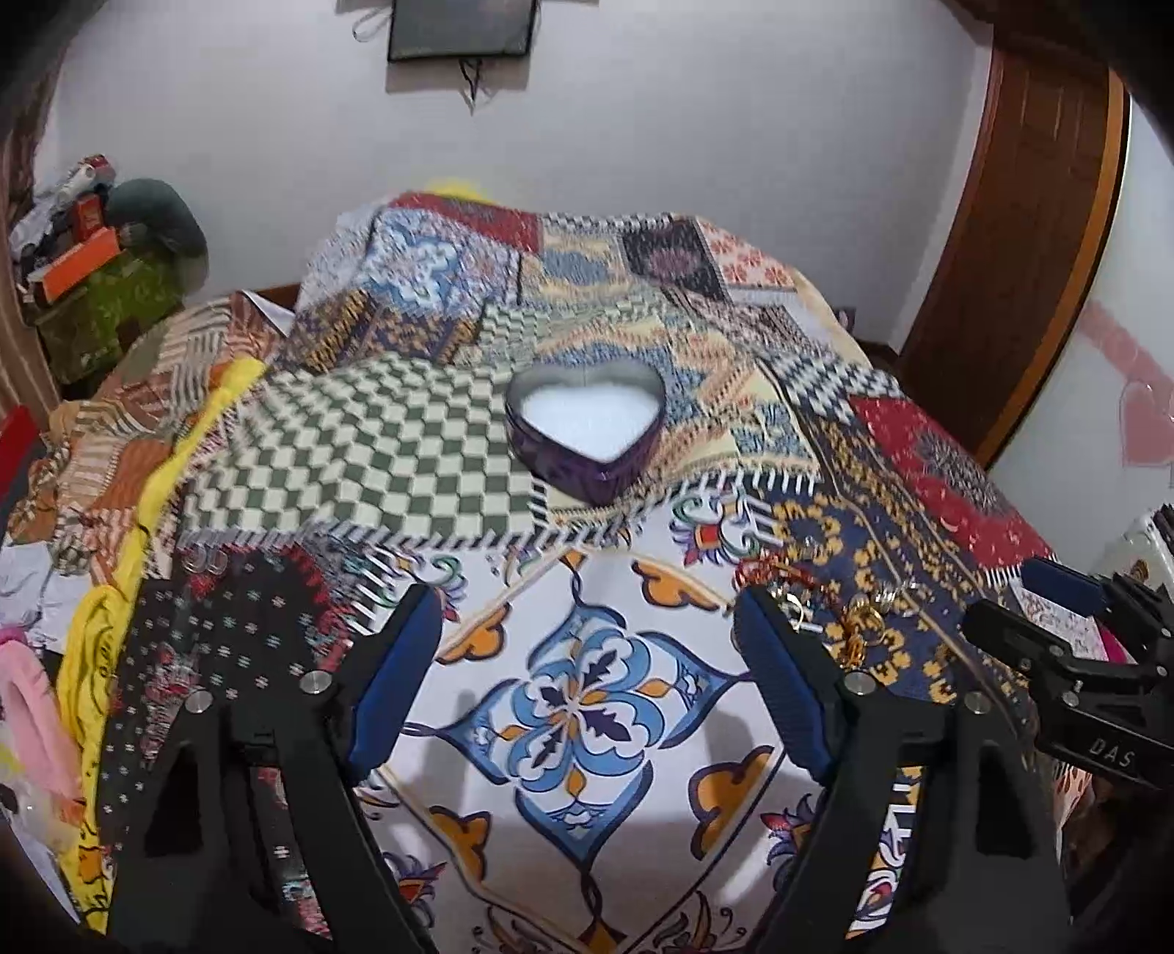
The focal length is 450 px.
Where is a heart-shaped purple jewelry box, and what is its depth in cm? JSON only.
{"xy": [593, 481], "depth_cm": 24.2}
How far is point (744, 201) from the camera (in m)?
1.29
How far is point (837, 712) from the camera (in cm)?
6.5
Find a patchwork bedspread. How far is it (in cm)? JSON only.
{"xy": [588, 780], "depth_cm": 11.5}
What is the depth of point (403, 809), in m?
0.12
